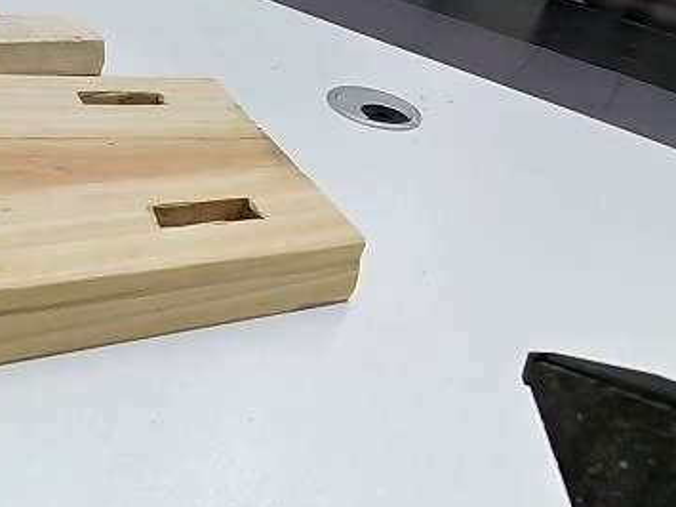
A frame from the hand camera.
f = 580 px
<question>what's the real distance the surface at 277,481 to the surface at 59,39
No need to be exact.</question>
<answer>24 centimetres or so.</answer>
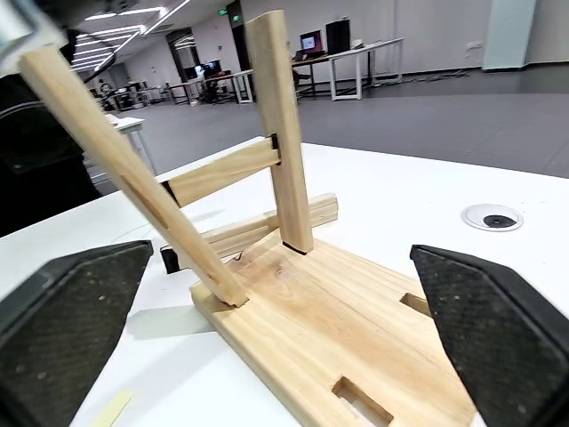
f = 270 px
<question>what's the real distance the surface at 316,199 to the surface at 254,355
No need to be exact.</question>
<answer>21 centimetres or so.</answer>
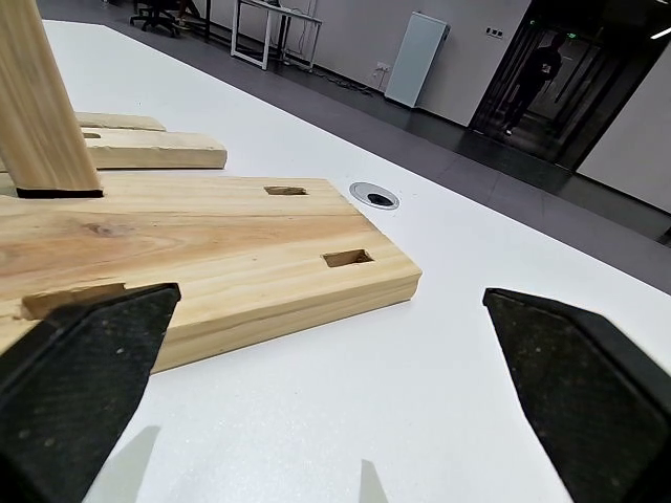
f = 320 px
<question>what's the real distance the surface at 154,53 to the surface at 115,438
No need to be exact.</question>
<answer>69 centimetres or so.</answer>
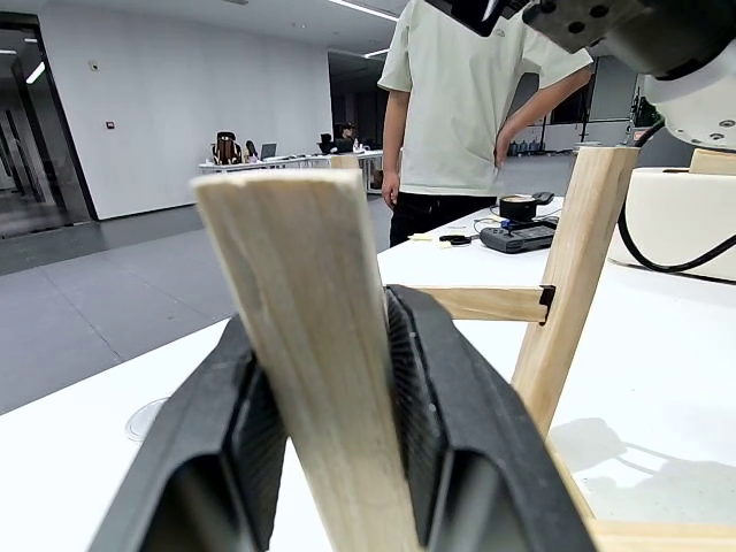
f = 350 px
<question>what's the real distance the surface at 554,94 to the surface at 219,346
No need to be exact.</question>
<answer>128 centimetres or so.</answer>
